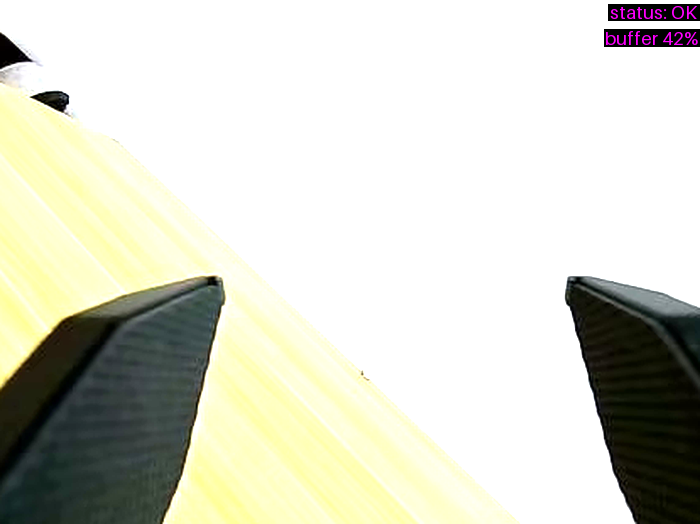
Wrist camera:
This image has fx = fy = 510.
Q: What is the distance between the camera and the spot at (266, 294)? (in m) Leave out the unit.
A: 0.771
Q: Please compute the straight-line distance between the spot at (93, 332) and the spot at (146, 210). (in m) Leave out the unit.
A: 0.727
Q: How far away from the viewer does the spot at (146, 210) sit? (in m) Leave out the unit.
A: 0.749
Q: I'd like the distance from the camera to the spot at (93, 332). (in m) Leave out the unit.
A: 0.071
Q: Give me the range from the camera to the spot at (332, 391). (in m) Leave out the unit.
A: 0.623
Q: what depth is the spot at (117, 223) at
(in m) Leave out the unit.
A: 0.653
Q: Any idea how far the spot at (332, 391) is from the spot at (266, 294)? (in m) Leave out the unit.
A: 0.209
